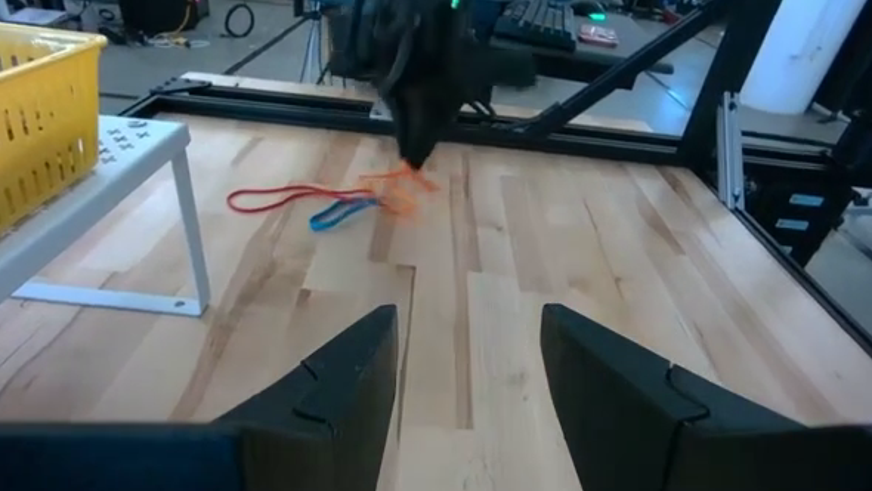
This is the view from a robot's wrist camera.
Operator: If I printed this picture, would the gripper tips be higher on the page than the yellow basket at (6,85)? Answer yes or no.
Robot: no
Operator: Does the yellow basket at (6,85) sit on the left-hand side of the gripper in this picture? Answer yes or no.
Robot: yes
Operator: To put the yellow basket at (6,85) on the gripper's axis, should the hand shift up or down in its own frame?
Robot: up
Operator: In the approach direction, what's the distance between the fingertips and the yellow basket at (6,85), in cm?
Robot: 7.0 cm
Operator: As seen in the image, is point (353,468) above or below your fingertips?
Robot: below
